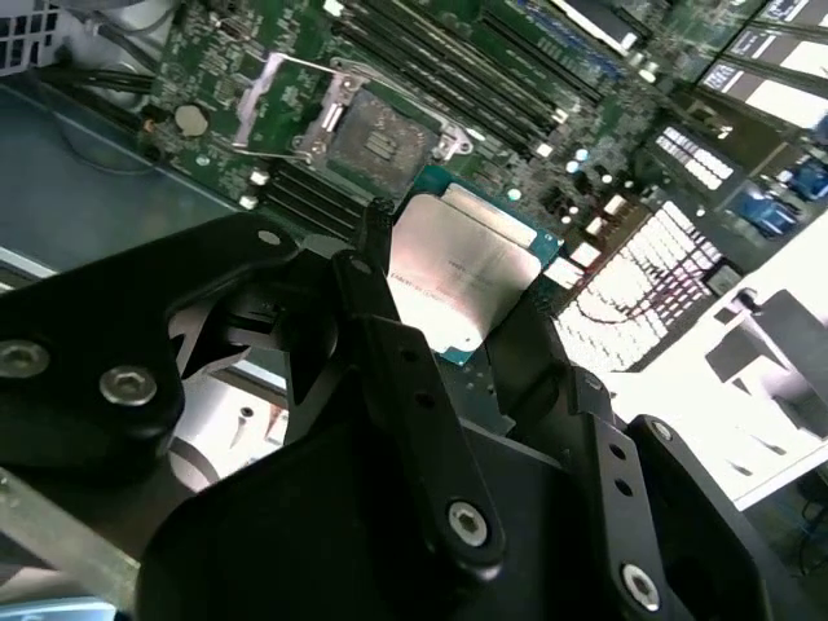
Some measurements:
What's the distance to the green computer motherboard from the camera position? 0.328 m
